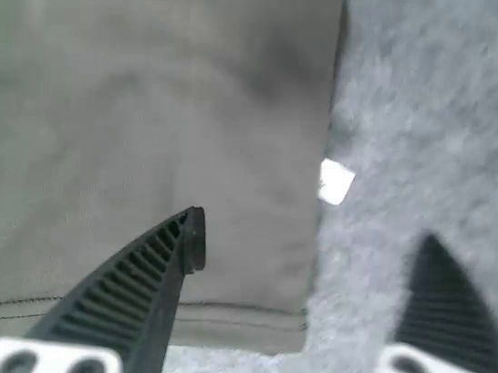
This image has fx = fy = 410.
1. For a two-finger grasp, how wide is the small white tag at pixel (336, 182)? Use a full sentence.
The true width of the small white tag at pixel (336, 182) is 14 millimeters.
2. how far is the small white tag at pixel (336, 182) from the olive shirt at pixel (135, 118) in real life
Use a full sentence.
The distance from the olive shirt at pixel (135, 118) to the small white tag at pixel (336, 182) is 96 millimeters.
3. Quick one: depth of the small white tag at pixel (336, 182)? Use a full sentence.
In this image, the depth of the small white tag at pixel (336, 182) is roughly 185 millimeters.
